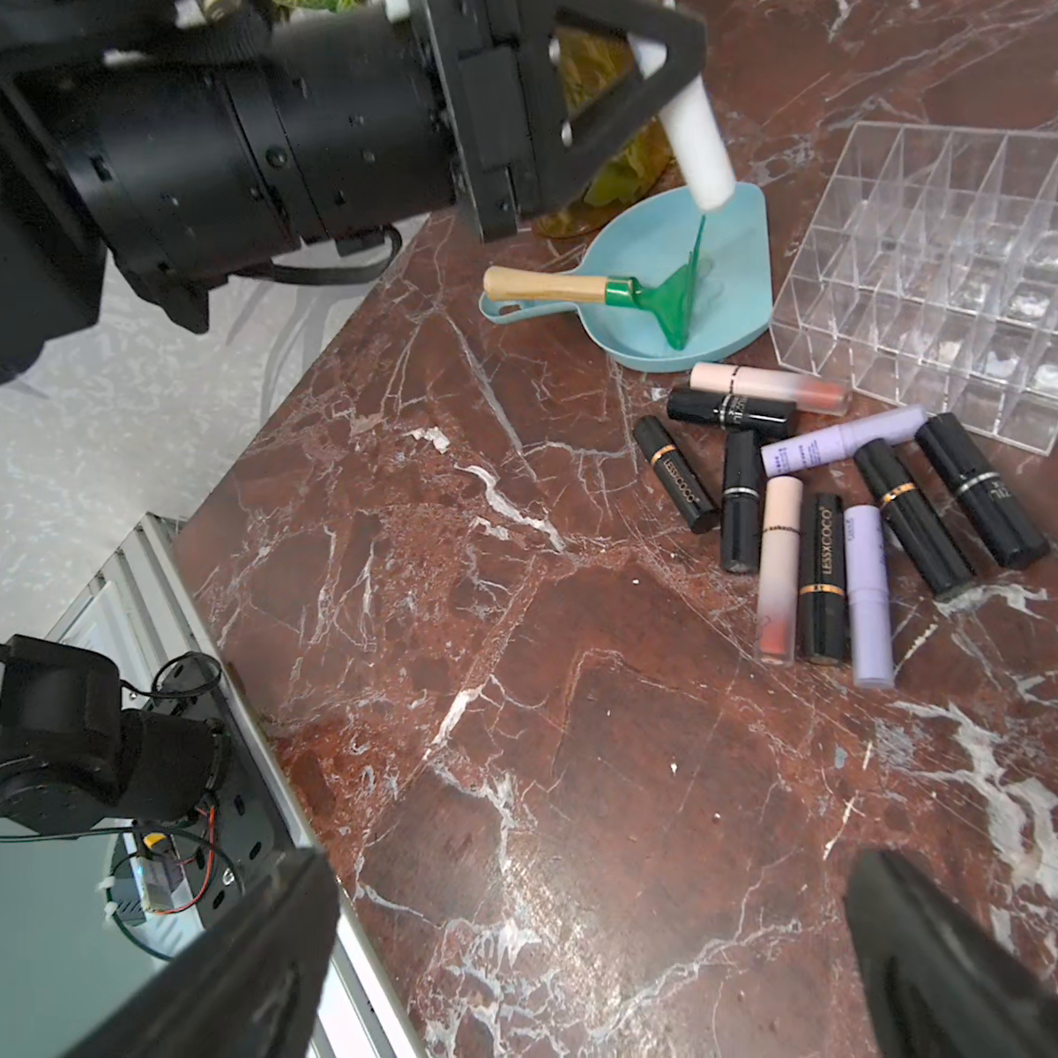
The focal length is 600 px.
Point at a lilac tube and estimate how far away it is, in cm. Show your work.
Position in the image: (864, 538)
Endpoints: (862, 505), (875, 688)
Span in pixels = √((875 − 862)² + (688 − 505)²) = 183 px
True span ≈ 8.2 cm
Distance from the camera = focal length × true span / span in pixels = 600 × 8.2 / 183 = 26.9 cm
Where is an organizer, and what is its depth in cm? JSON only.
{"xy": [975, 332], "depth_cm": 30.2}
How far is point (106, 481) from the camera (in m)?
0.59
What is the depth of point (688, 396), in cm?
36.1
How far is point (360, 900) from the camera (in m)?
0.34
